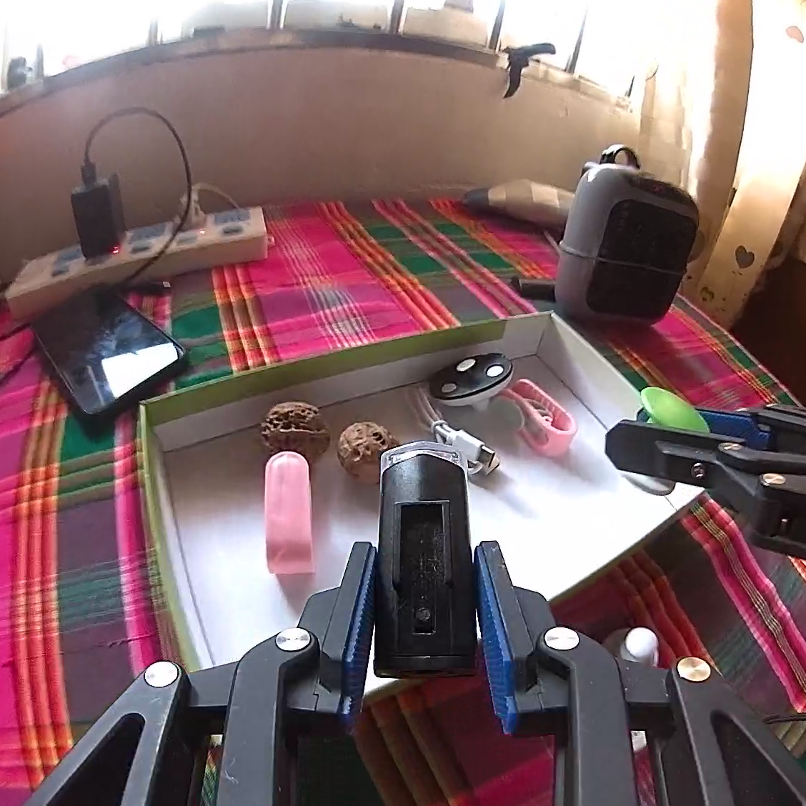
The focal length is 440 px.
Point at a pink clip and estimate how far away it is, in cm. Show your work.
Location: (287, 472)
Endpoints: (264, 514), (311, 512)
Apparent span = sqrt((311 - 264)^2 + (514 - 512)^2) = 47 px
Physical span ≈ 1.8 cm
Depth = focal length * physical span / apparent span = 440 * 1.8 / 47 = 16.9 cm
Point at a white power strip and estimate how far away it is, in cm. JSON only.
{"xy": [231, 237], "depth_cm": 31.3}
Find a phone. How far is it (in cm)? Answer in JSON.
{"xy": [108, 356], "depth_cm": 22.1}
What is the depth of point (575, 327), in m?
0.33
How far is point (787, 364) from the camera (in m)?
0.79
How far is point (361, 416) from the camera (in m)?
0.23
